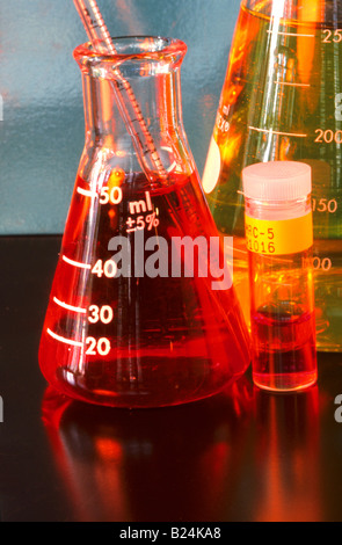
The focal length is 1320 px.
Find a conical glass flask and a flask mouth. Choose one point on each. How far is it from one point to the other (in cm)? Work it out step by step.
Conical glass flask: at (140, 249), depth ~ 30.4 cm
Flask mouth: at (135, 51), depth ~ 31.7 cm
Offset across the image ~ 4.8 cm
Depth offset = 31.7 - 30.4 = 1.3 cm
Distance = sqrt(offset across the image**2 + depth offset**2) = sqrt(4.8**2 + 1.3**2) = 5.0 cm
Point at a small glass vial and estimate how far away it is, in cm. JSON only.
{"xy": [279, 275], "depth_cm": 31.6}
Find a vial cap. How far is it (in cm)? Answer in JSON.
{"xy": [277, 181], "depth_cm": 30.4}
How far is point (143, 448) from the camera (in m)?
0.303
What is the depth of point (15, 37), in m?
0.420
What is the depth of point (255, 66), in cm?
33.2
